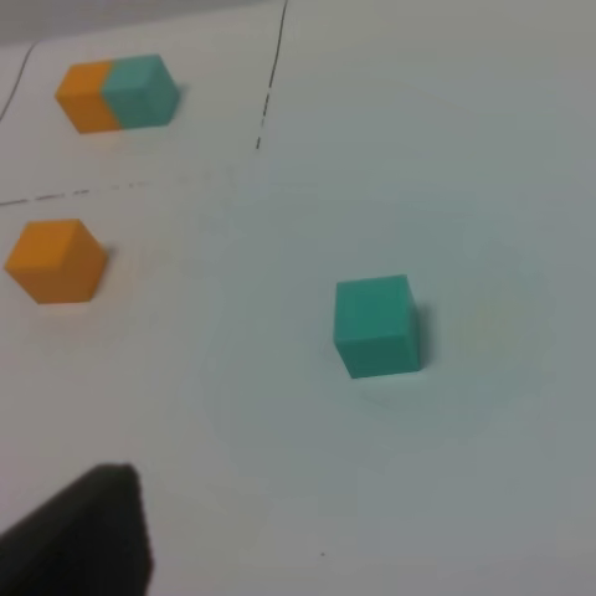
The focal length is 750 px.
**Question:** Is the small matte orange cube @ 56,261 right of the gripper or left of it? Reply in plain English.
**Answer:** The small matte orange cube @ 56,261 lies to the gripper's left.

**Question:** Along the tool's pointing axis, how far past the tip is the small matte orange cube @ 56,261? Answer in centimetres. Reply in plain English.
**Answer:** Along the gripper's pointing direction, the small matte orange cube @ 56,261 lies ahead of the fingertips by 36.2 cm.

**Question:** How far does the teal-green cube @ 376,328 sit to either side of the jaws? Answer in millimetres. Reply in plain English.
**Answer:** The lateral move that lines the hand up with the teal-green cube @ 376,328 is 13 mm to the left.

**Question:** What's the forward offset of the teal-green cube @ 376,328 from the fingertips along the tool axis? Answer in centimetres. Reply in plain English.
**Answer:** Looking down the gripper's axis, the fingertips are behind the teal-green cube @ 376,328 by 27.1 cm.

